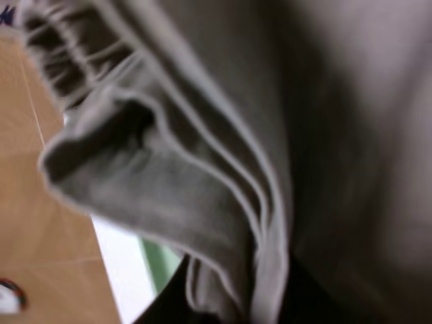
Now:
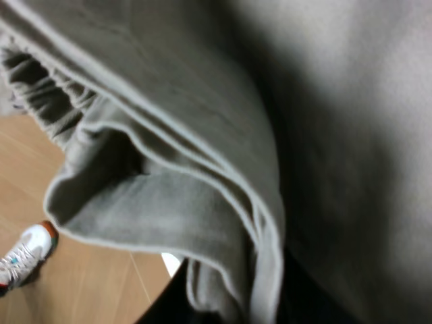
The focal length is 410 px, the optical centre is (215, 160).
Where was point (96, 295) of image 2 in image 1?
[16, 225]
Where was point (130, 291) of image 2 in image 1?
[51, 226]
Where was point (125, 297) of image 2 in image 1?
[45, 231]
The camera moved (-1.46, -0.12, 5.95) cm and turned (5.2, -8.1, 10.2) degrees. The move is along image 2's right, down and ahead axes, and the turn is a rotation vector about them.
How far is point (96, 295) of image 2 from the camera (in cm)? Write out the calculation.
Same point in image 1: (16, 225)
Lens distortion: small
With the camera's turn undone = (16, 225) rotated by (-5.2, 8.1, -10.2) degrees = (97, 287)
Disparity in y = 287 - 295 = -8 px, too small to triangulate
Depth by eye: about 110.5 cm
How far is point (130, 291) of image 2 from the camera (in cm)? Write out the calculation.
Same point in image 1: (51, 226)
Lens distortion: small
With the camera's turn undone = (51, 226) rotated by (-5.2, 8.1, -10.2) degrees = (129, 284)
Disparity in y = 284 - 291 = -7 px, too small to triangulate
Depth by eye: about 104.4 cm
